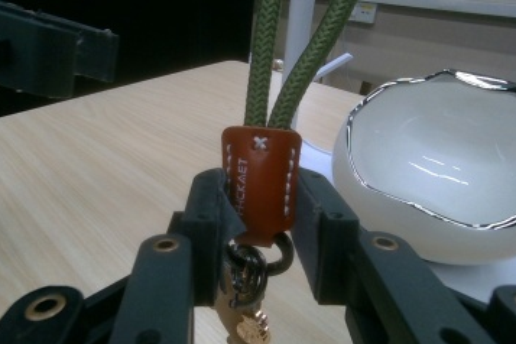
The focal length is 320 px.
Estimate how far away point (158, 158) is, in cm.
33.7
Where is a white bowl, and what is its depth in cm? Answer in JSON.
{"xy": [434, 158], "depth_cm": 24.3}
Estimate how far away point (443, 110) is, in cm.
23.3
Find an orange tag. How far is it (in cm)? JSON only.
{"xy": [260, 149], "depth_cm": 8.1}
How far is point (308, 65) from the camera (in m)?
0.08
